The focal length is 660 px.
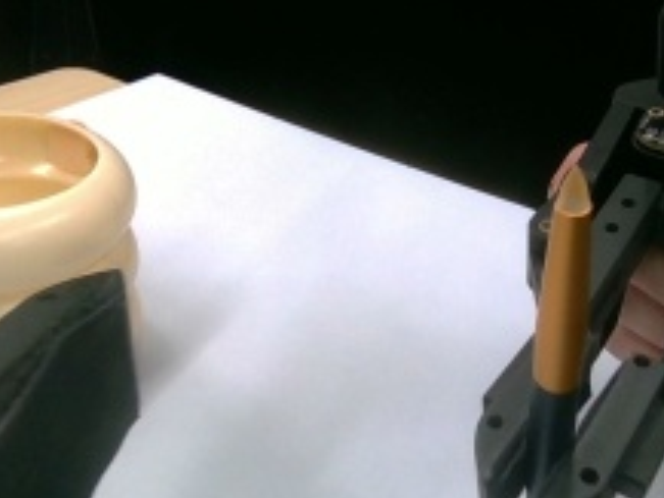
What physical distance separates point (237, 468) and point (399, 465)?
0.069m

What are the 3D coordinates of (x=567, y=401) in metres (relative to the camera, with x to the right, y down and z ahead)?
(0.038, 0.025, 0.104)

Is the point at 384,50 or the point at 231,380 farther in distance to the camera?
the point at 384,50

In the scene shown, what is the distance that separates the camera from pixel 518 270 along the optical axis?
421 mm

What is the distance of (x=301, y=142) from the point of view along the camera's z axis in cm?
52.8

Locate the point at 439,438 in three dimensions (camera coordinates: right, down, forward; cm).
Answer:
(4.9, 8.6, 29.9)

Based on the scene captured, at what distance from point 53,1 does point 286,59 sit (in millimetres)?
576

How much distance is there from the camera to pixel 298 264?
393 millimetres

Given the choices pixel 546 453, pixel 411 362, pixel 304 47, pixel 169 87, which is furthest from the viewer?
pixel 304 47

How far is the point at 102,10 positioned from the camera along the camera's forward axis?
132.2 centimetres

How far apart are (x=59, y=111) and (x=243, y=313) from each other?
0.266 meters

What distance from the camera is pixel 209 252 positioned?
392 mm

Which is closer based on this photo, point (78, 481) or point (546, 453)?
point (78, 481)

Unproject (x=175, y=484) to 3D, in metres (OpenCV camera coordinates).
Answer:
(-0.061, 0.093, 0.263)

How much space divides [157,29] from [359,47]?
46.3cm

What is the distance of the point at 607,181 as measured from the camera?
172mm

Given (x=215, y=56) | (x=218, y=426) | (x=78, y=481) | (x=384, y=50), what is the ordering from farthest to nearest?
1. (x=215, y=56)
2. (x=384, y=50)
3. (x=218, y=426)
4. (x=78, y=481)

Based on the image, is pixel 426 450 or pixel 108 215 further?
pixel 426 450

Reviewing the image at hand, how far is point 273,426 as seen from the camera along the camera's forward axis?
0.960ft

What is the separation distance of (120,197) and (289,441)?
0.124 metres

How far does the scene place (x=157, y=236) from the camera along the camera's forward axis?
15.63 inches

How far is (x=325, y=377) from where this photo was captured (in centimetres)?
32.1

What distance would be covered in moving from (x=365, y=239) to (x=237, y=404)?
0.160 metres
